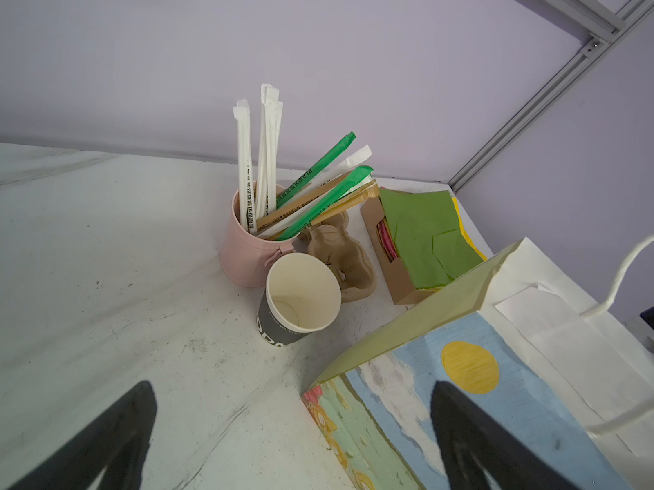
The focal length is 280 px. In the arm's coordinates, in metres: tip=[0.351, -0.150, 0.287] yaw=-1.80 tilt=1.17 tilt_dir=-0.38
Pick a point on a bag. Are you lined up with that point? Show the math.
Bag: at (550, 370)
Spot straight below the gripper: (209, 456)
Offset right in the picture: about 0.248 m
Offset up in the picture: about 0.046 m
Picture right, in the arm's axes = (cos(yaw), sin(yaw)) = (cos(-1.80), sin(-1.80)) = (-0.227, -0.974)
Picture up, in the arm's axes = (-sin(yaw), cos(yaw)) = (0.974, -0.227)
Move = offset right * picture right + offset up * picture up = 0.248 * (-0.227, -0.974) + 0.046 * (0.974, -0.227) = (-0.011, -0.252) m
New position = tip + move = (0.351, -0.150) + (-0.011, -0.252) = (0.340, -0.402) m
Length of the move = sqrt((-0.011)^2 + (-0.252)^2) = 0.252 m
Lined up (within 0.02 m)? 0.252 >= 0.02, so no
